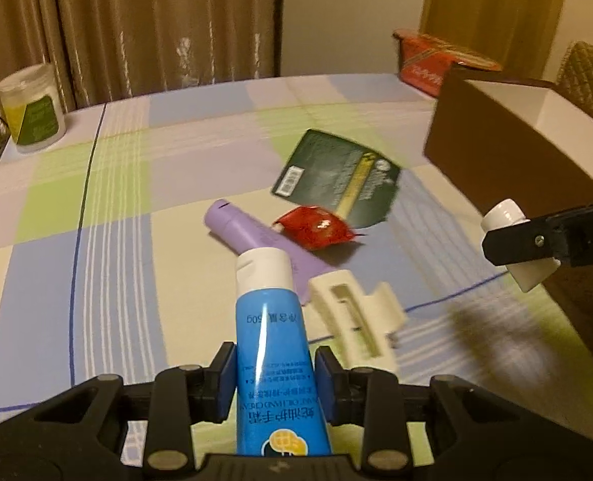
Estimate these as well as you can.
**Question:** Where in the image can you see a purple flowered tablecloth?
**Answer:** I can't find the purple flowered tablecloth in this picture.

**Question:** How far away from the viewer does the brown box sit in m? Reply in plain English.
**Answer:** Close to 0.301 meters.

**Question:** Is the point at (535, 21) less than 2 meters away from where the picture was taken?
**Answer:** Yes

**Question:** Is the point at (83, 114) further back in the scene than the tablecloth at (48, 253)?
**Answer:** Yes

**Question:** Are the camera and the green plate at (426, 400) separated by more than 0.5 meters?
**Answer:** This image doesn't seem to have a green plate in it.

